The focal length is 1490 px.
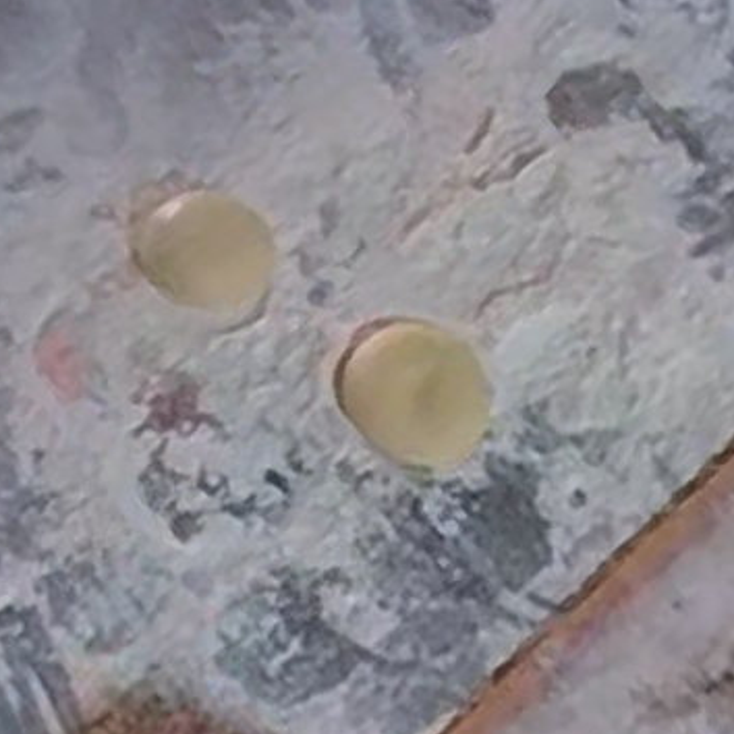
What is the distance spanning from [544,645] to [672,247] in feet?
0.595

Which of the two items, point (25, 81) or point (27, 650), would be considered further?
point (25, 81)

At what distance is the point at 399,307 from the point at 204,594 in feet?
0.456

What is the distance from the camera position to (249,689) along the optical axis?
0.524 meters

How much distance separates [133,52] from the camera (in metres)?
0.650

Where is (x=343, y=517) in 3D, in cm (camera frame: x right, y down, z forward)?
(-0.9, 5.5, 55.8)

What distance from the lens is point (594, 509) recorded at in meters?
0.572

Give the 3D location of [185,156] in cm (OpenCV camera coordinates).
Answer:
(-7.7, -8.9, 62.3)

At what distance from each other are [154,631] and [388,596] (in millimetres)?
85

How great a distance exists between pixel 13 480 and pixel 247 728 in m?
0.123

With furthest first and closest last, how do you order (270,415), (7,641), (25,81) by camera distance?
(25,81), (270,415), (7,641)

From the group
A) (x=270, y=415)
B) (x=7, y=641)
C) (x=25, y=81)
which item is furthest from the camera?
(x=25, y=81)

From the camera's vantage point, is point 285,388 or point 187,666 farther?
point 285,388

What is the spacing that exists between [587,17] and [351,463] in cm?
25.2

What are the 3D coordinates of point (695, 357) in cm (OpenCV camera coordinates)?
(12.9, -0.4, 59.9)

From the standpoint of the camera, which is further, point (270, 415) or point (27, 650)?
point (270, 415)

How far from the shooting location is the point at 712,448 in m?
0.584

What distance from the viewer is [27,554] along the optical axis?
0.534 m

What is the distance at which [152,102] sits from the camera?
2.088 feet

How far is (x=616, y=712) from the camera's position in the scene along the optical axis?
1.732 ft

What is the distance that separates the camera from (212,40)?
25.81 inches

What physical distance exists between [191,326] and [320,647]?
0.134 metres

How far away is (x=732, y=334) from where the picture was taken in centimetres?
60.7
